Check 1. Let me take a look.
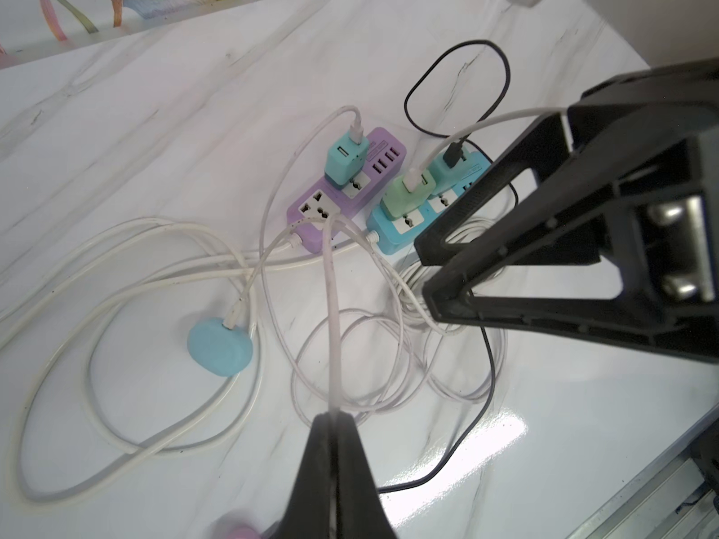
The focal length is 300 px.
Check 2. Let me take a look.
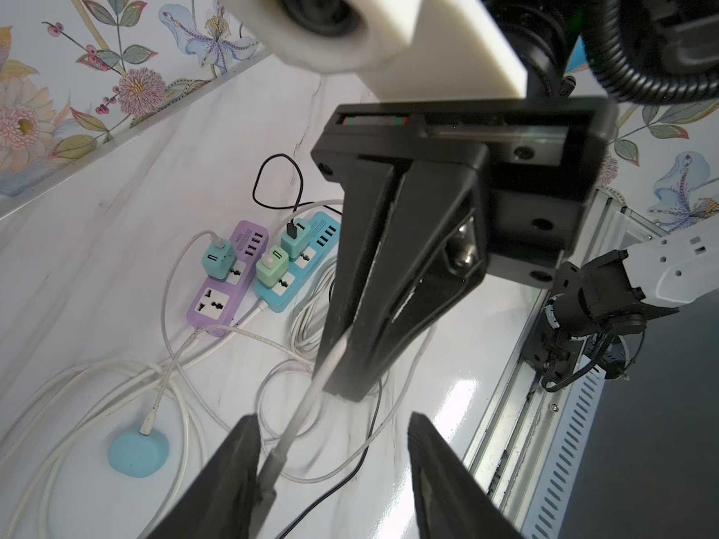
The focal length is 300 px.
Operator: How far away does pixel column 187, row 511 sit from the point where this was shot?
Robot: roughly 2.3 in
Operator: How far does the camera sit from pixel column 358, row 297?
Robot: roughly 4.1 in
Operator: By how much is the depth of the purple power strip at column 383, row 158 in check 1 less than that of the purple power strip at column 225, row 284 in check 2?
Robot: 2.1 in
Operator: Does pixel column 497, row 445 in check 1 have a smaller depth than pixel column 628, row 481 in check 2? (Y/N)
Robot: Y
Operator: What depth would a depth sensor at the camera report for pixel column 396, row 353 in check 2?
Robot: roughly 4.8 in
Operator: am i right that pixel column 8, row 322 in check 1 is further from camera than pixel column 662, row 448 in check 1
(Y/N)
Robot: N
